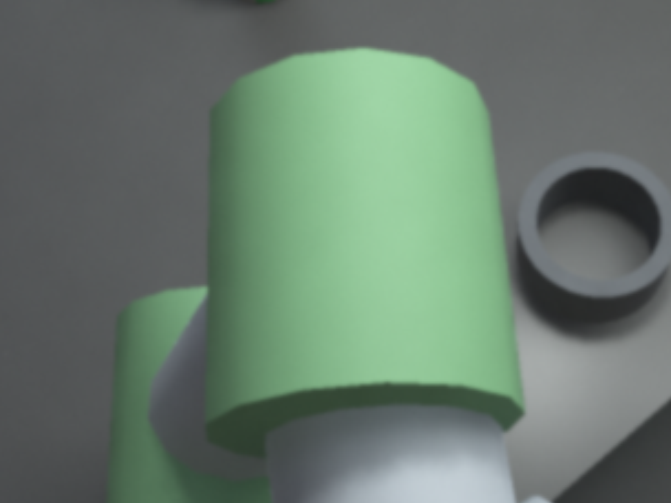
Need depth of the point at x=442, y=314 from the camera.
0.278 m
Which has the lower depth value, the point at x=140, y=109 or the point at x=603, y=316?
the point at x=603, y=316
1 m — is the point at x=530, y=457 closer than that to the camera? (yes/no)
yes
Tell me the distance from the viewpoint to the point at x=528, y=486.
0.616 m
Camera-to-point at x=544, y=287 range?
0.632 m
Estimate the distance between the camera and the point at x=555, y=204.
0.672 m
